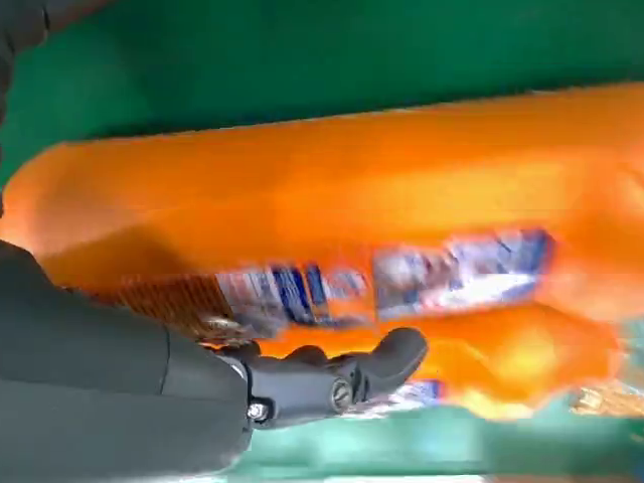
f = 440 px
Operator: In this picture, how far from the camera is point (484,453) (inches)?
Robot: 20.9 inches
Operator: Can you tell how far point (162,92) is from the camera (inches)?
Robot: 5.9 inches
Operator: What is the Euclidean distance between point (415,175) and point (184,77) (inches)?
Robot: 3.3 inches
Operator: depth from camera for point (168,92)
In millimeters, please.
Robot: 149 millimeters
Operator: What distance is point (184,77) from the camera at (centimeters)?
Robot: 14.5 centimeters
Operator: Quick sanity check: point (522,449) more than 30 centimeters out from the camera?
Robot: Yes
